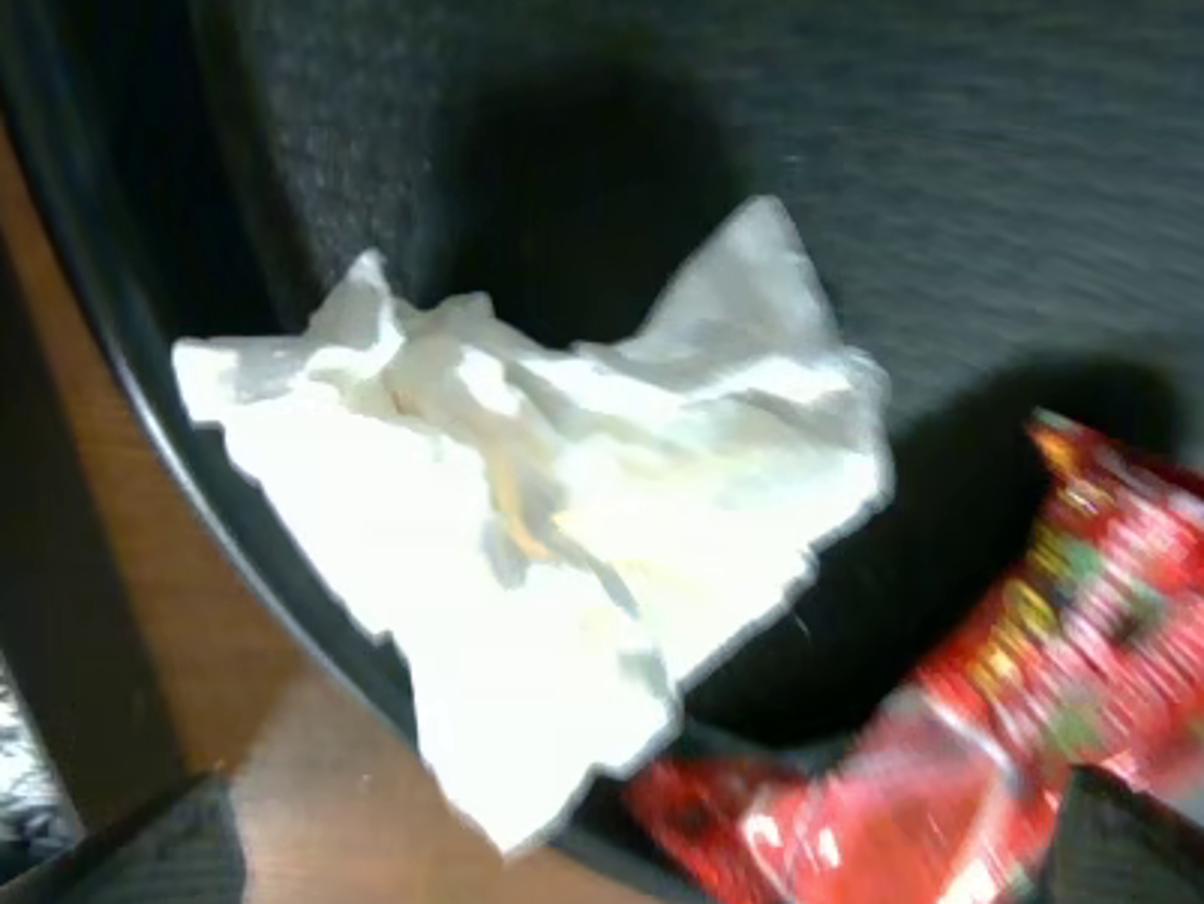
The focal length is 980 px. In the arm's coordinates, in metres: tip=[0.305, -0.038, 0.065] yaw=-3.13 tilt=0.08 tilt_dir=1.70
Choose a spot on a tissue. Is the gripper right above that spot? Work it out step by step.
Tissue: pixel (674, 464)
Spot straight below the gripper: (653, 438)
Offset right in the image ≈ 0.003 m
Offset up in the image ≈ 0.014 m (measured parallel to the ground, though from here the point appears below the landing spot)
Image right, in the arm's axes = (cos(yaw), sin(yaw)) = (cos(-3.13), sin(-3.13)) = (-1.000, -0.012)
Image up, in the arm's axes = (-sin(yaw), cos(yaw)) = (0.012, -1.000)
Move = offset right × image right + offset up × image up = 0.003 × (-1.000, -0.012) + 0.014 × (0.012, -1.000) = (-0.003, -0.014) m
Target = tip + move = (0.305, -0.038) + (-0.003, -0.014) = (0.302, -0.052) m
Distance to move = √((-0.003)² + (-0.014)²) = 0.014 m
Lined up (within 0.02 m)? 0.014 < 0.02, so yes
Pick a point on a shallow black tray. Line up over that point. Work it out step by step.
Shallow black tray: pixel (1187, 175)
Spot straight below the gripper: (653, 438)
Offset right in the image ≈ 0.079 m
Offset up in the image ≈ 0.044 m
Image right, in the arm's axes = (cos(yaw), sin(yaw)) = (cos(-3.13), sin(-3.13)) = (-1.000, -0.012)
Image up, in the arm's axes = (-sin(yaw), cos(yaw)) = (0.012, -1.000)
Move = offset right × image right + offset up × image up = 0.079 × (-1.000, -0.012) + 0.044 × (0.012, -1.000) = (-0.078, -0.045) m
Target = tip + move = (0.305, -0.038) + (-0.078, -0.045) = (0.227, -0.083) m
Distance to move = √((-0.078)² + (-0.045)²) = 0.090 m
Lined up already (within 0.02 m)? 0.090 ≥ 0.02, so no
